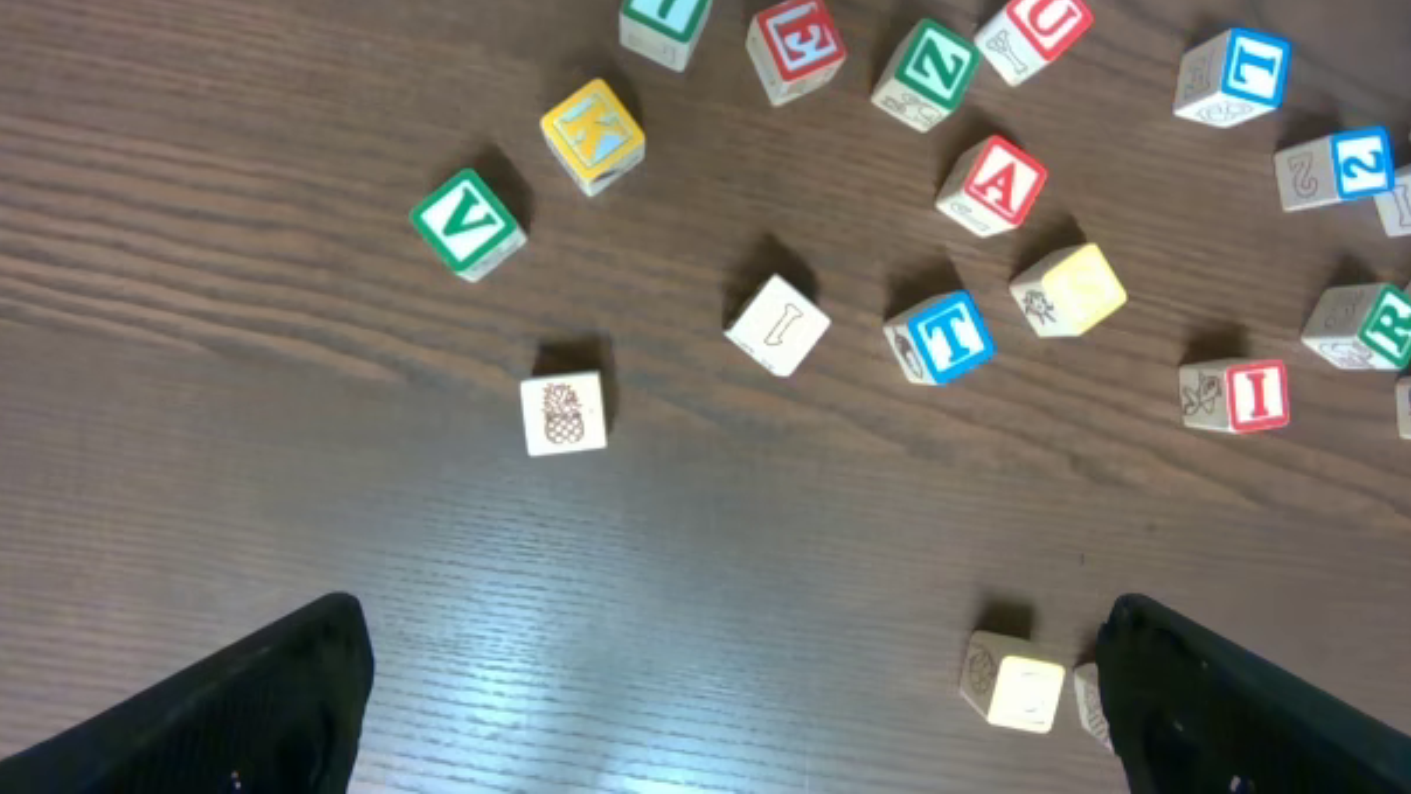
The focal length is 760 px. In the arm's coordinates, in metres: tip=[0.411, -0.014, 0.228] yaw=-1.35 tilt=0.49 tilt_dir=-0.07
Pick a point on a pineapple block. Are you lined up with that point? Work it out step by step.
Pineapple block: pixel (564, 416)
Where the gripper would land: (640, 456)
Gap right in the picture ≈ -0.032 m
Gap up in the picture ≈ 0.018 m
Picture right, in the arm's axes = (cos(yaw), sin(yaw)) = (cos(-1.35), sin(-1.35)) = (0.219, -0.976)
Picture up, in the arm's axes = (-sin(yaw), cos(yaw)) = (0.976, 0.219)
Move = gap right × picture right + gap up × picture up = -0.032 × (0.219, -0.976) + 0.018 × (0.976, 0.219) = (0.011, 0.035) m
Target = tip + move = (0.411, -0.014) + (0.011, 0.035) = (0.422, 0.021) m
Distance to move = √(0.011² + 0.035²) = 0.037 m
Lined up (within 0.02 m)? 0.037 ≥ 0.02, so no
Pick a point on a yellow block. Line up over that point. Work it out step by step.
Yellow block: pixel (1082, 288)
Where the gripper would land: (640, 456)
Gap right in the picture ≈ 0.184 m
Gap up in the picture ≈ 0.075 m
Picture right, in the arm's axes = (cos(yaw), sin(yaw)) = (cos(-1.35), sin(-1.35)) = (0.219, -0.976)
Picture up, in the arm's axes = (-sin(yaw), cos(yaw)) = (0.976, 0.219)
Move = gap right × picture right + gap up × picture up = 0.184 × (0.219, -0.976) + 0.075 × (0.976, 0.219) = (0.113, -0.163) m
Target = tip + move = (0.411, -0.014) + (0.113, -0.163) = (0.524, -0.177) m
Distance to move = √(0.113² + (-0.163)²) = 0.198 m
Lined up before moving (within 0.02 m)? 0.198 ≥ 0.02, so no
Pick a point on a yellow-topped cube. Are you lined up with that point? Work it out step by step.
Yellow-topped cube: pixel (594, 136)
Where the gripper would land: (640, 456)
Gap right in the picture ≈ -0.022 m
Gap up in the picture ≈ 0.127 m
Picture right, in the arm's axes = (cos(yaw), sin(yaw)) = (cos(-1.35), sin(-1.35)) = (0.219, -0.976)
Picture up, in the arm's axes = (-sin(yaw), cos(yaw)) = (0.976, 0.219)
Move = gap right × picture right + gap up × picture up = -0.022 × (0.219, -0.976) + 0.127 × (0.976, 0.219) = (0.119, 0.049) m
Target = tip + move = (0.411, -0.014) + (0.119, 0.049) = (0.530, 0.035) m
Distance to move = √(0.119² + 0.049²) = 0.129 m
Lined up (within 0.02 m)? 0.129 ≥ 0.02, so no
